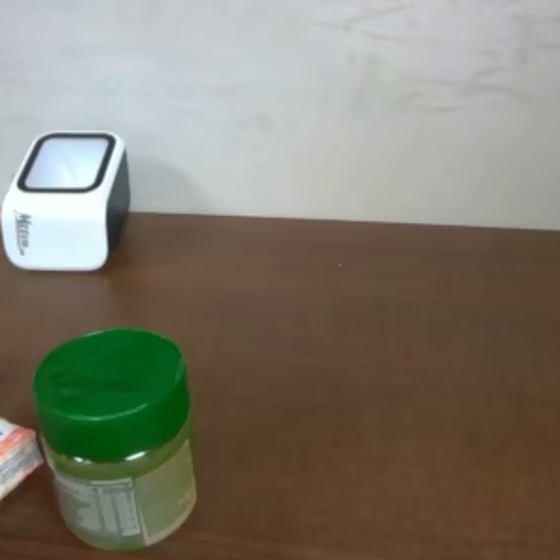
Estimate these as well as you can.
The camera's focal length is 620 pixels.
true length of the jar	10.0 centimetres
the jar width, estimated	6.2 centimetres
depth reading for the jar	25.7 centimetres
